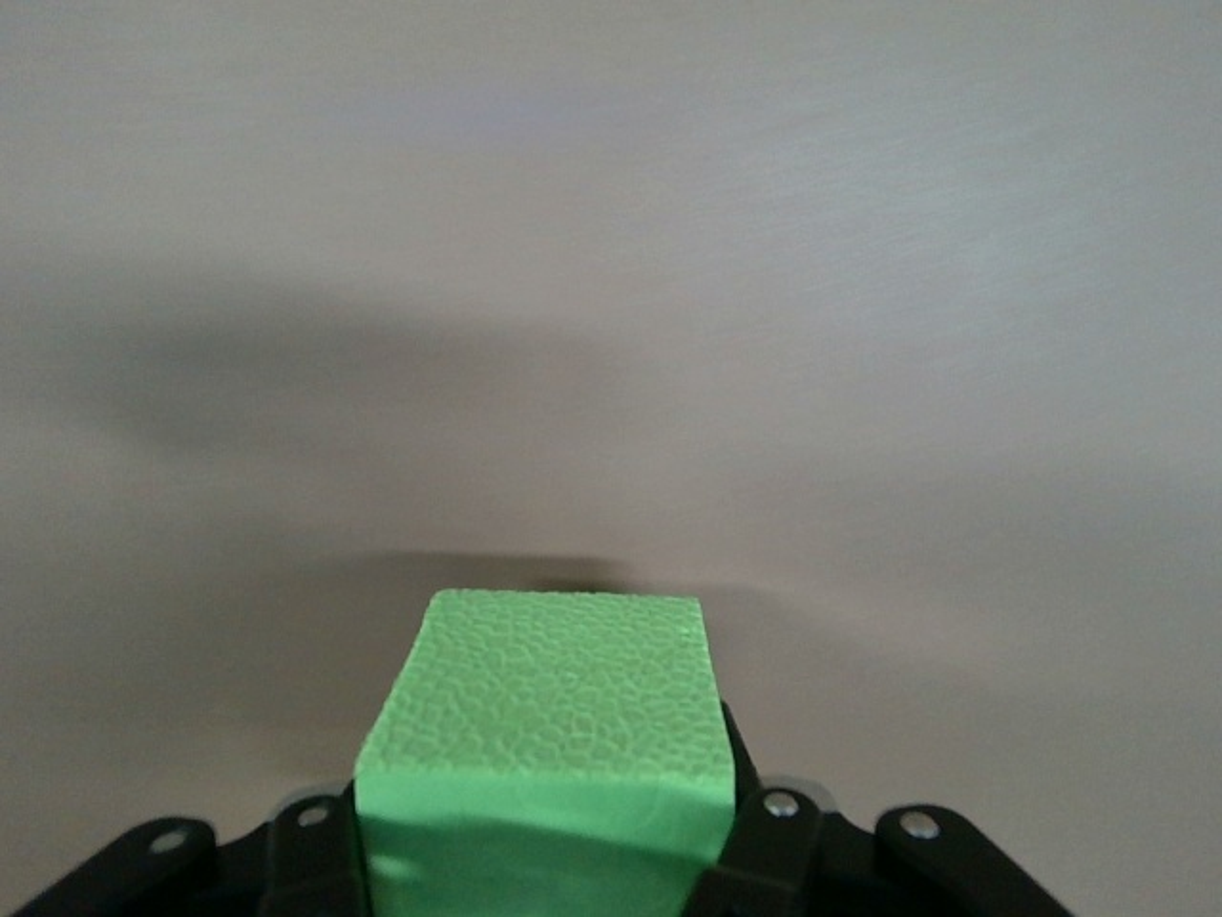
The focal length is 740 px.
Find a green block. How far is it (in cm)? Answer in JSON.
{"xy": [545, 765], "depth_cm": 10.7}
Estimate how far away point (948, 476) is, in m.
0.19
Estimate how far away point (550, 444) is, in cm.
18.4
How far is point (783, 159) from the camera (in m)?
0.17
